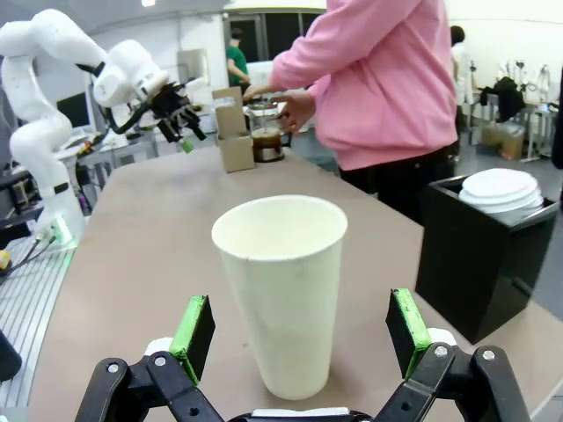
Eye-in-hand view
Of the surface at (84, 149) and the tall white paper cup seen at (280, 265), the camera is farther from the surface at (84, 149).
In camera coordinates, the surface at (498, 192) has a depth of 0.250 m.
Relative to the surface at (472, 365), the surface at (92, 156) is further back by 1.987 m.
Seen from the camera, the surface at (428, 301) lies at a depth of 0.339 m.
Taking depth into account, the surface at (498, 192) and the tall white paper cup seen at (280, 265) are 0.222 m apart.
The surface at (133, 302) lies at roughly 0.391 m from the camera.
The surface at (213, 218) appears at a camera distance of 0.605 m.
